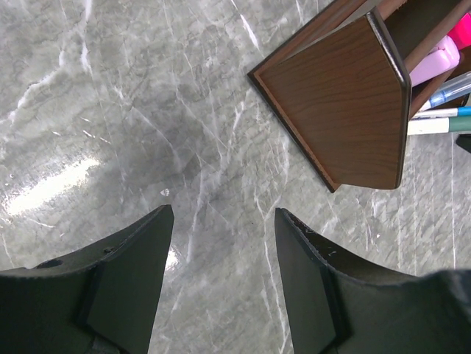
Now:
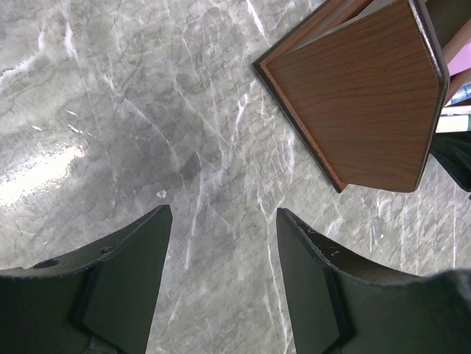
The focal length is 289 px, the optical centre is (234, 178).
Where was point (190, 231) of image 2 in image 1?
[192, 226]
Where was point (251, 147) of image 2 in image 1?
[247, 150]
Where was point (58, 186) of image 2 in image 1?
[73, 184]
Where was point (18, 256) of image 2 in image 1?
[38, 245]
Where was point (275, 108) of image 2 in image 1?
[270, 114]
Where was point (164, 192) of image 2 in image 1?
[167, 190]
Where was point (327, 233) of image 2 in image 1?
[322, 232]
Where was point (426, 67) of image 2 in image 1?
[389, 73]
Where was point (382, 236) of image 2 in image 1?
[378, 236]
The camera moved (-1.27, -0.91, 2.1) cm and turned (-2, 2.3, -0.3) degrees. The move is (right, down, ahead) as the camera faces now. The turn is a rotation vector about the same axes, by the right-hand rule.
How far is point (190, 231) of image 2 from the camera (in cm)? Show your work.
Same point in image 1: (192, 226)
Lens distortion: small
With the camera's turn undone = (192, 226) rotated by (2, -2.3, 0.3) degrees = (180, 216)
Shift in y = 216 - 231 = -15 px
Pixels from centre = 216 - 178 = 38 px
Depth = (focal length * move down - pixels from centre * move ahead) / shift = (289 * (-0.91) - 38 * 2.1) / (-15) = (-262.99 - 79.8) / (-15) = -342.79 / (-15) = 22.9 cm
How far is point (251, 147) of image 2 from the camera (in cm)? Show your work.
Same point in image 1: (247, 150)
Lens distortion: small
With the camera's turn undone = (247, 150) rotated by (2, -2.3, 0.3) degrees = (236, 140)
Shift in x = 236 - 251 = -15 px
Pixels from centre = 236 - 234 = 2 px
Depth = (focal length * move right - pixels from centre * move ahead) / shift = (289 * (-1.27) - 2 * 2.1) / (-15) = (-367.03 - 4.2) / (-15) = -371.23 / (-15) = 24.7 cm
